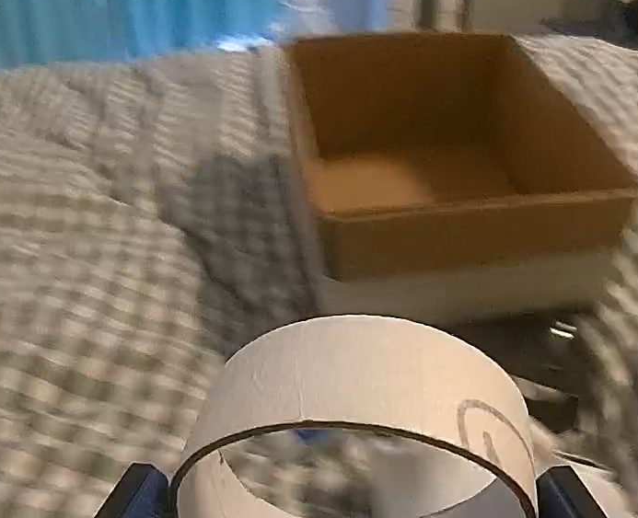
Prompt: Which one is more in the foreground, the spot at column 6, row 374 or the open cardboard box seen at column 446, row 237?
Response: It looks like the spot at column 6, row 374 is nearer.

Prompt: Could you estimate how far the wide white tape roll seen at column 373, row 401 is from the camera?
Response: It's roughly 9.1 cm from the lens.

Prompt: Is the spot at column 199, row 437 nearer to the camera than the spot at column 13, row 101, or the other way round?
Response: It looks like the spot at column 199, row 437 is nearer.

